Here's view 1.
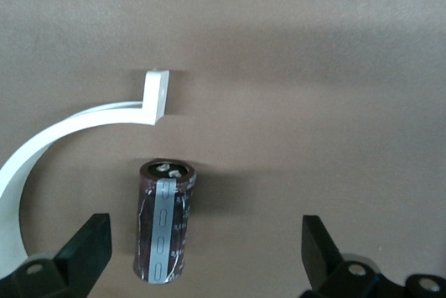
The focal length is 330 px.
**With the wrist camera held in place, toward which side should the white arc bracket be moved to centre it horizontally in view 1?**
Right

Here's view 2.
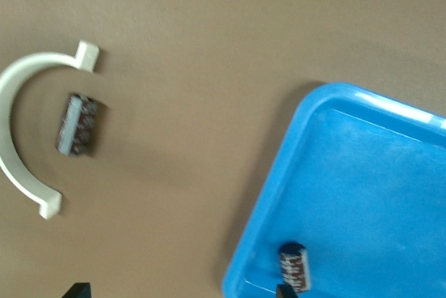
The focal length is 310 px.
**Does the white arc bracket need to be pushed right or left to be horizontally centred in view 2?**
Right

